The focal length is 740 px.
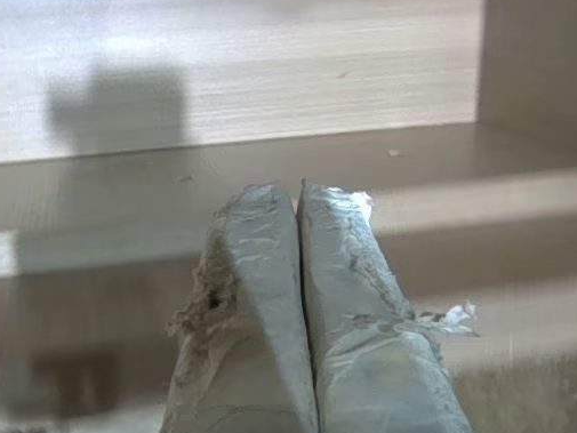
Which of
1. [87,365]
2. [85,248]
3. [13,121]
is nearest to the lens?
[87,365]

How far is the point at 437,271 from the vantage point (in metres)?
0.29

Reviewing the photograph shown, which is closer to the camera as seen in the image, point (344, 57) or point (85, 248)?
point (85, 248)

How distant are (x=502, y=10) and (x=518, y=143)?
0.07 m

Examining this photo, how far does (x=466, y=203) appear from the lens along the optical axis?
0.33 metres

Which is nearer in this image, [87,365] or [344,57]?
[87,365]

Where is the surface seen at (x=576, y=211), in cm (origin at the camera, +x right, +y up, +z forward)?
(12.7, 0.2, 34.0)

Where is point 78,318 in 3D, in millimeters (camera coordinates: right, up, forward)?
(-73, -35, 249)

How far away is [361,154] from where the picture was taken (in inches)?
15.06

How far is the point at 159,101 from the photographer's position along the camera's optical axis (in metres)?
0.39

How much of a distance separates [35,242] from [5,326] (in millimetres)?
55

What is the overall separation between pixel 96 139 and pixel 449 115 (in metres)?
0.20

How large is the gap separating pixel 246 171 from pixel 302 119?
0.07 m

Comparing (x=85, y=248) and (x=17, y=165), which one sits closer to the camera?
(x=85, y=248)

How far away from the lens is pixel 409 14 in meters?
0.41

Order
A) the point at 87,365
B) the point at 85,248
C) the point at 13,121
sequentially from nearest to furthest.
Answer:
the point at 87,365, the point at 85,248, the point at 13,121

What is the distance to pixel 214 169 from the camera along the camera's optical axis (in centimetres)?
36.4

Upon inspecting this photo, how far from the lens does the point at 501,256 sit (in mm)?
299

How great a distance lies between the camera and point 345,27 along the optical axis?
0.40m

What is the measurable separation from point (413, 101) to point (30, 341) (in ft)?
0.88

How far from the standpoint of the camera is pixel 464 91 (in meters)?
0.44

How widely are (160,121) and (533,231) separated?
0.19 metres

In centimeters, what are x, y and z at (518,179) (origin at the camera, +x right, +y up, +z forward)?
(10.1, 1.6, 33.9)
